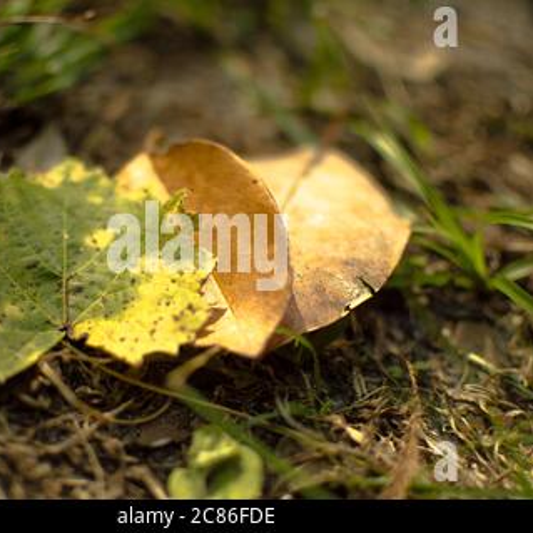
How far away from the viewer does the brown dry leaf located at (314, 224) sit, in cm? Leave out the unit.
24.3
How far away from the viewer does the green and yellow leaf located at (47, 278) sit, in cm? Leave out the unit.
22.5
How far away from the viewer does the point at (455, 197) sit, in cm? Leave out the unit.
29.1
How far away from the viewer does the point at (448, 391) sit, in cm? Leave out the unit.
23.7
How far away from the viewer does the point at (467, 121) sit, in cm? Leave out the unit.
31.6
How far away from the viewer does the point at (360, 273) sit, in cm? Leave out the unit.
23.2
